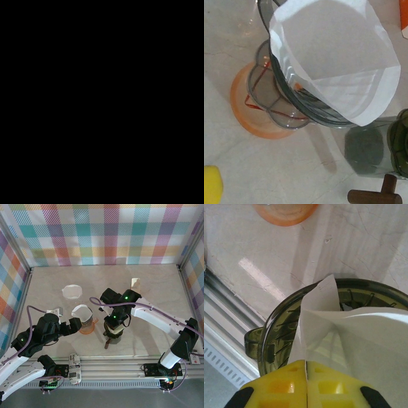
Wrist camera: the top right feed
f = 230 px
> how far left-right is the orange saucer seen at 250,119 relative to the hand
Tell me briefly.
4.0in to the left to line up with the orange saucer seen at 250,119.
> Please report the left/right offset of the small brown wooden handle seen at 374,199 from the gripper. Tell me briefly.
2.0in to the right, roughly.
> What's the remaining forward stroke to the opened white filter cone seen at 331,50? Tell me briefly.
5.1in.
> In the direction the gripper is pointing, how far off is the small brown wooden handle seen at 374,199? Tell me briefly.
Approximately 5.0in.
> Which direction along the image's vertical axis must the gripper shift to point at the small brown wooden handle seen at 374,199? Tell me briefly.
Nudge it down.
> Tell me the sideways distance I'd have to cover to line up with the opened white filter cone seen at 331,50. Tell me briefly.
0.1in to the left or so.
